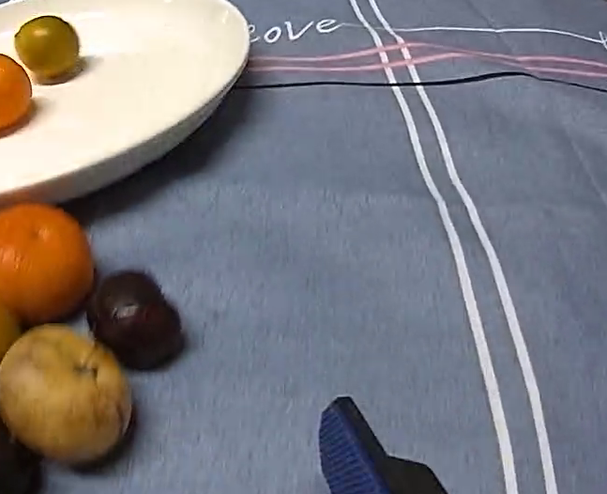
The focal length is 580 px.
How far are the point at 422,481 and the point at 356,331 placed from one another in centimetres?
9.9

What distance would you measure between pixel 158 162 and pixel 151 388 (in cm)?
11.8

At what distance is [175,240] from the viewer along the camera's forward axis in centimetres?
21.9

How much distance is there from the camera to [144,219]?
8.96 inches

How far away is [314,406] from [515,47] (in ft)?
0.879

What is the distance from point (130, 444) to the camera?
0.158 m

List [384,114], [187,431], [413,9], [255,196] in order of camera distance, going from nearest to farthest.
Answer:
[187,431] → [255,196] → [384,114] → [413,9]

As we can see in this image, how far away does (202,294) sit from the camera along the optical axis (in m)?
0.201

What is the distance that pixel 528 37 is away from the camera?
0.343 m

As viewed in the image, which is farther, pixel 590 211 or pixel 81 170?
pixel 590 211

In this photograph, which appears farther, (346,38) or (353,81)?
(346,38)

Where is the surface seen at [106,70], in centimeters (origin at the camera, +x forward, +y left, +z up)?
(32.3, 11.5, 10.8)

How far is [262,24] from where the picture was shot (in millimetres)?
365

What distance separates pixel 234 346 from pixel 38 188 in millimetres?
95

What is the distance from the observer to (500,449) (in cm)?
15.4

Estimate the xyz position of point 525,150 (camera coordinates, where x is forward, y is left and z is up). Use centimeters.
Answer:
(25.9, -10.8, 4.5)

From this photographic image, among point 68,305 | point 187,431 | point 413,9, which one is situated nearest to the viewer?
point 187,431

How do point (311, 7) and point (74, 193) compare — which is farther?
point (311, 7)

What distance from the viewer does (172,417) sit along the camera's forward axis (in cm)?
16.5

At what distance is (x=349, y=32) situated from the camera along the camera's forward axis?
344 millimetres

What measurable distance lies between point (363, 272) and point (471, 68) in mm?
167

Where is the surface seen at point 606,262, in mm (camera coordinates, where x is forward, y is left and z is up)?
(209, -123, -5)

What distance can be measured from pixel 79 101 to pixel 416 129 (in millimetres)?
182
